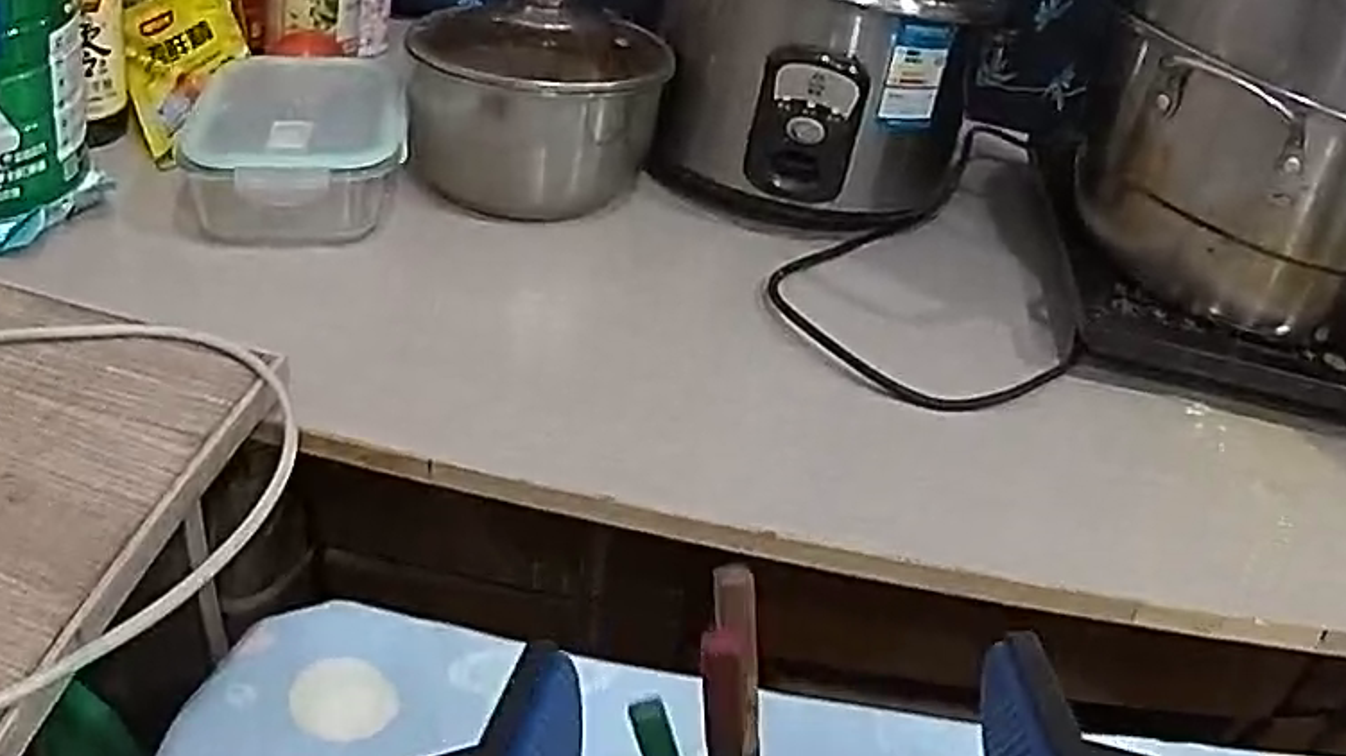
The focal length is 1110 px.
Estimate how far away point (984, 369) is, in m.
0.683
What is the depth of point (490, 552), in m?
0.670
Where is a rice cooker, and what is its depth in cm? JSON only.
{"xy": [828, 56], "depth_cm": 70.6}
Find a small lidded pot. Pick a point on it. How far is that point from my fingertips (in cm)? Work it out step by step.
Where the fingertips would meet: pixel (775, 660), depth: about 13.1 cm
Small lidded pot: pixel (533, 101), depth: about 67.9 cm
Ahead = object depth - fingertip depth = 67.9 - 13.1 = 54.8 cm
Right of the fingertips: about -15.6 cm
Down from the fingertips: about -20.9 cm
Total distance = sqrt(ahead^2 + right^2 + down^2) = sqrt(54.8^2 + (-15.6)^2 + (-20.9)^2) = 60.7 cm
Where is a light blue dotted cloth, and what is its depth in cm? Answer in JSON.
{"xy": [345, 755], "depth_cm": 40.6}
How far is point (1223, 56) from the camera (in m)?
0.621
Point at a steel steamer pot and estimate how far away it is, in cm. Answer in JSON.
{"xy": [1294, 92], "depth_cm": 60.1}
